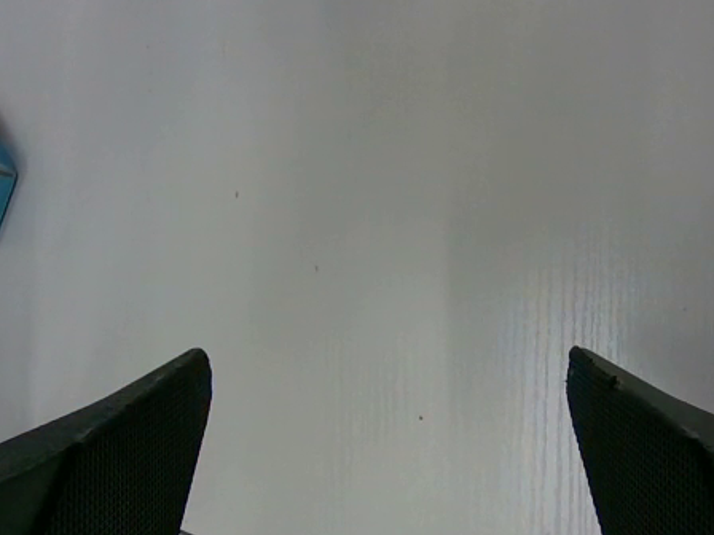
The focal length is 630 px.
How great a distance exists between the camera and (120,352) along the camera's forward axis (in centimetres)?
45.1

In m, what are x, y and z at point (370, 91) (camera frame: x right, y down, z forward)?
(0.007, -0.086, 0.306)

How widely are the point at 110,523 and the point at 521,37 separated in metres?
0.23

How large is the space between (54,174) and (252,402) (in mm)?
315

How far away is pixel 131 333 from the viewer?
0.44 metres

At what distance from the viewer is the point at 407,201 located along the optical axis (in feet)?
0.94

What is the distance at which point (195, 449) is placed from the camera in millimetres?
138

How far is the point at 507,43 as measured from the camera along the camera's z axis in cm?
25.7

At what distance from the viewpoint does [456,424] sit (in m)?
0.26

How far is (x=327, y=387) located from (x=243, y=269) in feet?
0.30

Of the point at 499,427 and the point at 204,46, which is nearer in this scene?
the point at 499,427

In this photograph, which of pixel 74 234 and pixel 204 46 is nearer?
pixel 204 46

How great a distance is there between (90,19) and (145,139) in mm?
149

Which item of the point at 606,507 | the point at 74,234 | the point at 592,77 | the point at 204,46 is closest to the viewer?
the point at 606,507

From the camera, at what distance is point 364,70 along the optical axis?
0.31 metres

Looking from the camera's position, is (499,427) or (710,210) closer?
(710,210)

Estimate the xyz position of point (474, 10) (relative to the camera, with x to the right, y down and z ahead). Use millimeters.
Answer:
(51, -112, 269)

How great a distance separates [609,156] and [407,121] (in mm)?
99

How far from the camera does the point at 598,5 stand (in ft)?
0.76

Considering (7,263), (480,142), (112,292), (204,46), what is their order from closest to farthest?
(480,142)
(204,46)
(112,292)
(7,263)

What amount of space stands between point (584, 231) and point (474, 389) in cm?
7.9

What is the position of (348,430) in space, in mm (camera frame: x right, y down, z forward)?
(-4, 79, 302)

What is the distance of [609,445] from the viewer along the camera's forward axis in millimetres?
117
